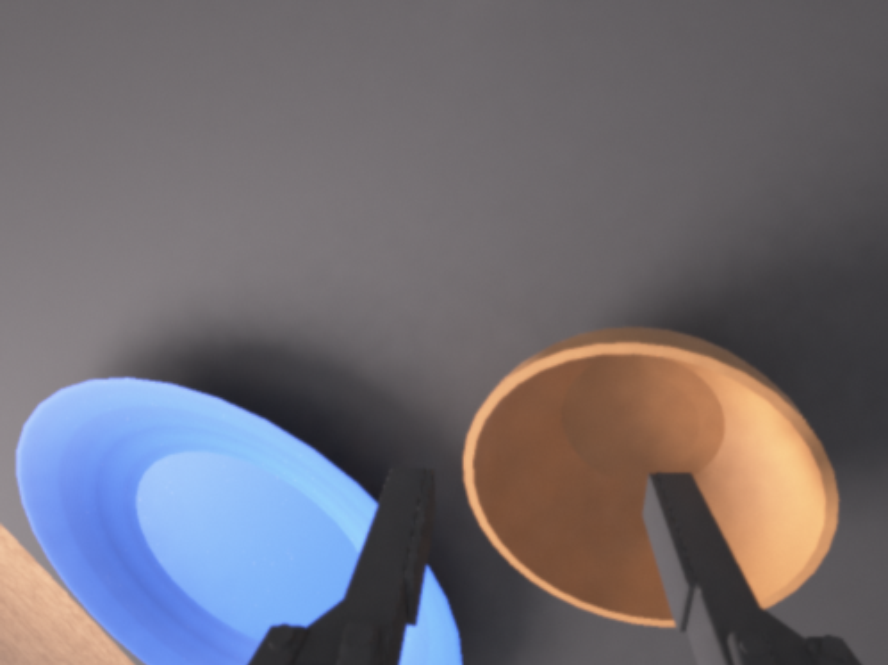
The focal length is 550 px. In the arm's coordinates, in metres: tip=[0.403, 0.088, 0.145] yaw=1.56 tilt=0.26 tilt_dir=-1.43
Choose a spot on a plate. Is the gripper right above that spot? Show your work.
Plate: at (209, 539)
Spot straight below the gripper: (568, 394)
Offset right in the picture ≈ -0.189 m
Offset up in the picture ≈ -0.131 m
Picture right, in the arm's axes = (cos(yaw), sin(yaw)) = (cos(1.56), sin(1.56)) = (0.011, 1.000)
Picture up, in the arm's axes = (-sin(yaw), cos(yaw)) = (-1.000, 0.011)
Move = offset right × picture right + offset up × picture up = -0.189 × (0.011, 1.000) + (-0.131) × (-1.000, 0.011) = (0.129, -0.190) m
Target = tip + move = (0.403, 0.088) + (0.129, -0.190) = (0.532, -0.102) m
Length of the move = √(0.129² + (-0.190)²) = 0.230 m
Lined up (within 0.02 m)? 0.230 ≥ 0.02, so no
